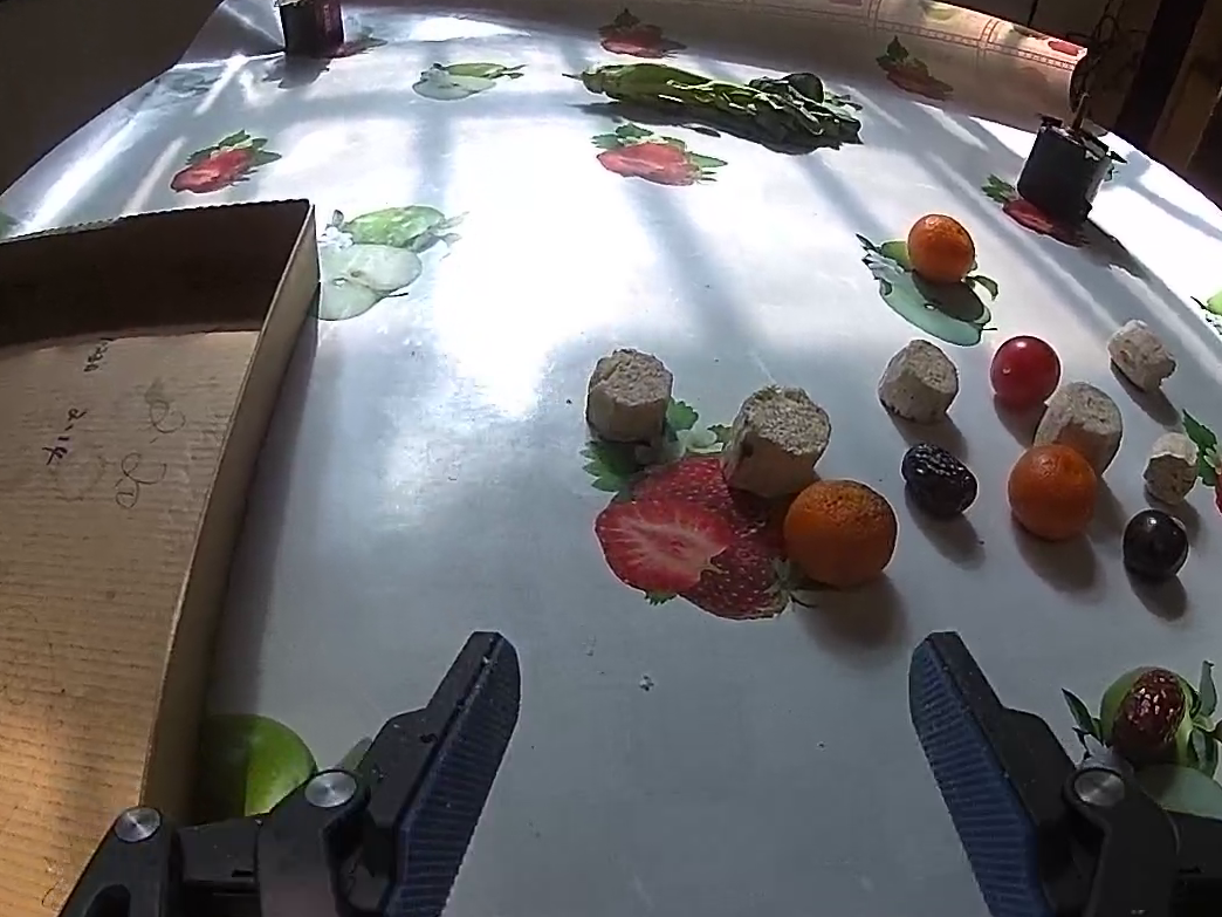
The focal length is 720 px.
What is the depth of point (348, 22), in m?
0.517
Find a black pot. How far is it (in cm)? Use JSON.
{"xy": [1064, 166], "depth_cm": 42.3}
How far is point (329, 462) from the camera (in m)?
0.204
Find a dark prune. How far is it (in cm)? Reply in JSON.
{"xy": [936, 477], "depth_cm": 22.4}
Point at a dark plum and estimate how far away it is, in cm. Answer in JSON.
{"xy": [1155, 543], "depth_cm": 21.9}
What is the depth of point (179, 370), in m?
0.213
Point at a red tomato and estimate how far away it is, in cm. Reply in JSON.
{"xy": [1025, 369], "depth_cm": 26.7}
